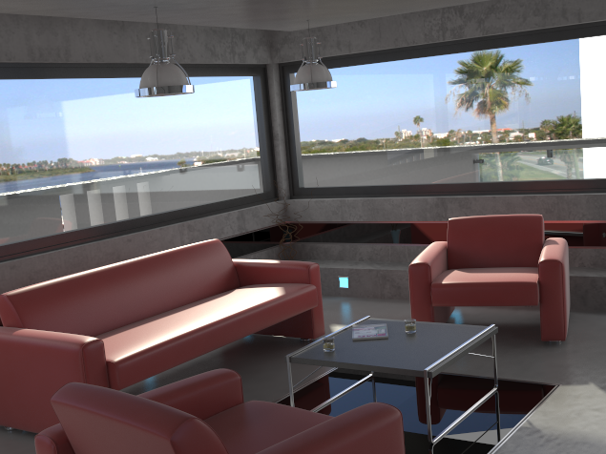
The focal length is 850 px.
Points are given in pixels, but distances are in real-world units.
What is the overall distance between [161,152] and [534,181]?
352 centimetres

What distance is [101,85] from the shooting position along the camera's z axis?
7396 millimetres

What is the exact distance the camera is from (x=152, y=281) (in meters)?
6.49

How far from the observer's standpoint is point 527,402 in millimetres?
5229

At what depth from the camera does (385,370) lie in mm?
4792

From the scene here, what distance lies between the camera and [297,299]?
6620 millimetres

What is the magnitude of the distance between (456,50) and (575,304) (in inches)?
105

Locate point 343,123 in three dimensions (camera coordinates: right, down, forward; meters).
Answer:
(0.43, -1.10, 9.06)

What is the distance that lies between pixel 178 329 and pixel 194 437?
2.83 meters

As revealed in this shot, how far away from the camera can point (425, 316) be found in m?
6.63

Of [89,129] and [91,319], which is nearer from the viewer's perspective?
[91,319]

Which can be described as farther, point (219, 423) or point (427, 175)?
point (427, 175)

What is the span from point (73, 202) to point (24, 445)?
2481 millimetres

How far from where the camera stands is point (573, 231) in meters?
7.68

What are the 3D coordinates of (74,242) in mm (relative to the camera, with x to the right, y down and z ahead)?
(-1898, 132, 7045)

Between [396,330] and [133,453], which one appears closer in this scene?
[133,453]

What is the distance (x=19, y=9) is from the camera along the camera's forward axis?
510 cm

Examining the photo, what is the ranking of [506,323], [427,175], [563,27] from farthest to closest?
[427,175] → [563,27] → [506,323]

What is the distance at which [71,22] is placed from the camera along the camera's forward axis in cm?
693

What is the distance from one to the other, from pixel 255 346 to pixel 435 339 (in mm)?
2190

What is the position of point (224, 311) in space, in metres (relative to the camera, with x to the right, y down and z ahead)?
(-0.57, 0.61, 6.10)

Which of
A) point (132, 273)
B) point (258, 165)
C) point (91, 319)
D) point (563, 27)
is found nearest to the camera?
point (91, 319)

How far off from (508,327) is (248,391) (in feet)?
7.77
